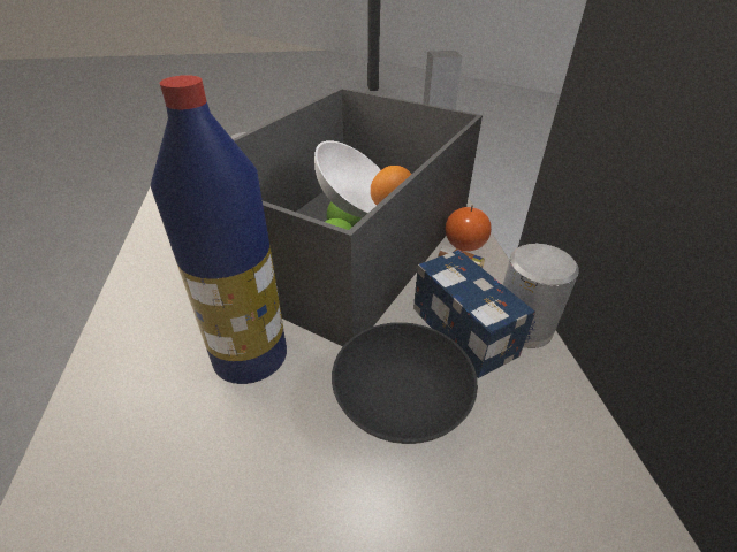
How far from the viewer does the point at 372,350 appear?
504mm

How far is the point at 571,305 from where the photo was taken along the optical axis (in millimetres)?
1066

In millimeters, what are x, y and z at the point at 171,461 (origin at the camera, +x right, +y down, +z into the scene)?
(-190, 179, 422)

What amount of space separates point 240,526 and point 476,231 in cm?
47.2

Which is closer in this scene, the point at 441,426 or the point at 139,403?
the point at 441,426

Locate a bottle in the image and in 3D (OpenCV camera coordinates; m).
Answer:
(218, 236), at (-0.126, -0.033, 0.366)

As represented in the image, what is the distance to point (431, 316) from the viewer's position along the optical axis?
55.0cm

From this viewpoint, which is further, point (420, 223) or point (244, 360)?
point (420, 223)

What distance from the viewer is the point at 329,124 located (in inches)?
30.34

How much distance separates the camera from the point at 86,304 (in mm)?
1604

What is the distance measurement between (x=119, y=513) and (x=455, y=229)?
0.521m

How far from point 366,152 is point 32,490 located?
667 millimetres

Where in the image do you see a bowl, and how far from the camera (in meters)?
(404,382), 0.491 meters

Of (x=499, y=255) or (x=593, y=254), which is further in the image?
(x=593, y=254)

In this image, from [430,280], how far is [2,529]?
46.5cm

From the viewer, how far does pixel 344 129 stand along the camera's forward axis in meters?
0.810

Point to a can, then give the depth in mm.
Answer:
[541, 286], 470 mm

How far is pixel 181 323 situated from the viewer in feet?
1.847

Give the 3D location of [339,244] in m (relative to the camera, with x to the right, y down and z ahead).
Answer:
(-0.029, -0.032, 0.436)

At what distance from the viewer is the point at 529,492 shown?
402mm
